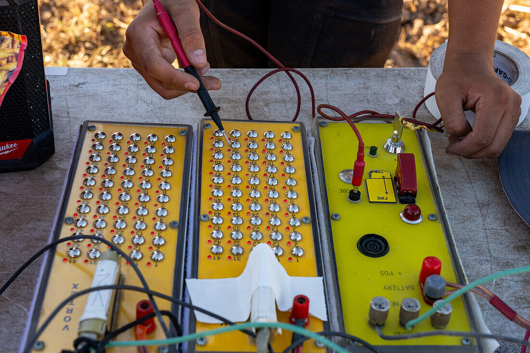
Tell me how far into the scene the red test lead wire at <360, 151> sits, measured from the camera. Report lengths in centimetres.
78.3 cm
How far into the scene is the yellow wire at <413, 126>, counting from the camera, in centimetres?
85.7 cm
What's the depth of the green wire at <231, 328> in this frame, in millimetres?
622 mm
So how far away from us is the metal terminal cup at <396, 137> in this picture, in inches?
33.3 in
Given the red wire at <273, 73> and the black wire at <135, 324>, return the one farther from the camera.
The red wire
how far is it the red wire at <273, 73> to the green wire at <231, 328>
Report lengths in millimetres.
410 mm
